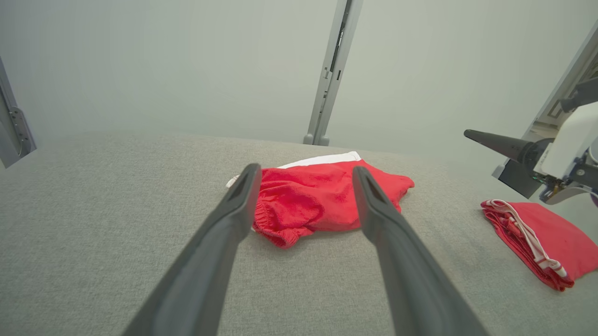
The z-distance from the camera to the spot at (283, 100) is eighty-four centimetres.
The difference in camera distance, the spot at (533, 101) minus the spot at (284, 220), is seventy-seven centimetres.
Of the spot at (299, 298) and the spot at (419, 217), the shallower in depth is the spot at (299, 298).
